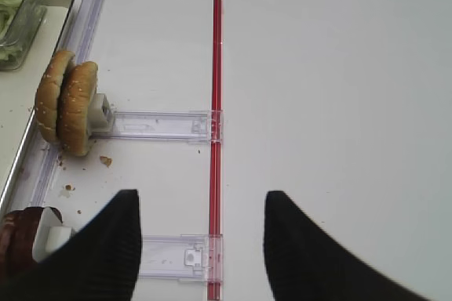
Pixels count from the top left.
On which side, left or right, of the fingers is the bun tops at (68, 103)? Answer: I'd say left.
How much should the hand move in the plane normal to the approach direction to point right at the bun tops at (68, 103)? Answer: Shift 4.5 inches left and 1.5 inches down.
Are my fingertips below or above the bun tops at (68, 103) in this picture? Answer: In the picture, the fingertips are below the bun tops at (68, 103).
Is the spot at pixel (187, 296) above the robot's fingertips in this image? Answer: No.
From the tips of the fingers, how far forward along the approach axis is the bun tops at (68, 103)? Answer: 8.4 inches more.
